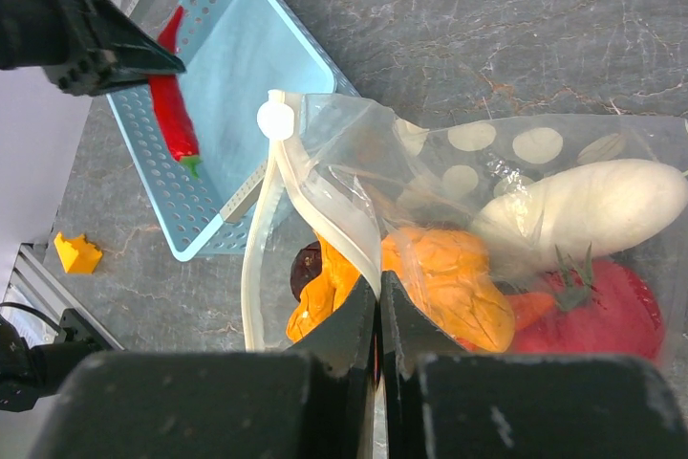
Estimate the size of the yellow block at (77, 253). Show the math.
Real size ≈ 5.8 cm
Edges: (57, 252), (101, 256)
Size in the image = √((101 - 57)² + (256 - 252)²) = 44 px
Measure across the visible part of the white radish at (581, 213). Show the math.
Real size ≈ 4.9 cm
Edges: (568, 170), (594, 255)
Size in the image = √((594 - 568)² + (255 - 170)²) = 89 px
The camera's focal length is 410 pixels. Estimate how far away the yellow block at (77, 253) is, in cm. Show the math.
Depth = focal length · real size / size in the image = 410 · 5.8 / 44 = 54.0 cm
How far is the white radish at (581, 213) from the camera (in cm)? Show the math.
Depth = focal length · real size / size in the image = 410 · 4.9 / 89 = 22.6 cm
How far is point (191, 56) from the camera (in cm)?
50.7
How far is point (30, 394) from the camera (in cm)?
45.5
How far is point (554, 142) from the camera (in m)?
0.289
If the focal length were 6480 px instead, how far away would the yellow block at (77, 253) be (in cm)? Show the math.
Depth = focal length · real size / size in the image = 6480 · 5.8 / 44 = 854.2 cm
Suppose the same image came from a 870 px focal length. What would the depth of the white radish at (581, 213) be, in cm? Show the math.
Depth = focal length · real size / size in the image = 870 · 4.9 / 89 = 47.9 cm
